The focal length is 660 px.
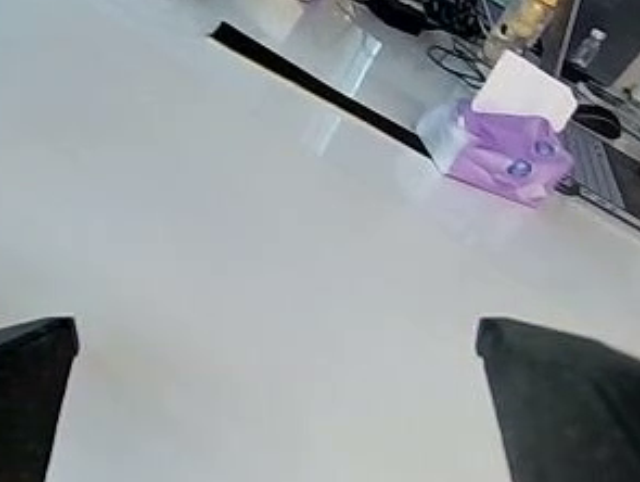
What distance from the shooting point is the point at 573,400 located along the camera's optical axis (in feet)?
0.237

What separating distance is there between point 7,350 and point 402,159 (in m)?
0.514

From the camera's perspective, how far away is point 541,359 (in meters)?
0.081

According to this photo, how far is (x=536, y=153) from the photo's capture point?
0.614 metres

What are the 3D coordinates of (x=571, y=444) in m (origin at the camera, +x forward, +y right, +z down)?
(0.072, 0.028, 0.023)

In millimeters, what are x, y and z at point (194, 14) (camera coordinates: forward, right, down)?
(634, -118, -210)

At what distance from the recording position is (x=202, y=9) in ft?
2.144

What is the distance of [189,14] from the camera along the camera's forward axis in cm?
63.1

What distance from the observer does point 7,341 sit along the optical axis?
0.081m

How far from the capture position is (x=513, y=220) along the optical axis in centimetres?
57.6

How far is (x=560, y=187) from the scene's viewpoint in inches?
27.56

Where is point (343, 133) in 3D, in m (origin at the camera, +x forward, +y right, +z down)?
(0.562, 0.019, -0.089)

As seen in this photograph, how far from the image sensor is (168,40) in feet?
1.794
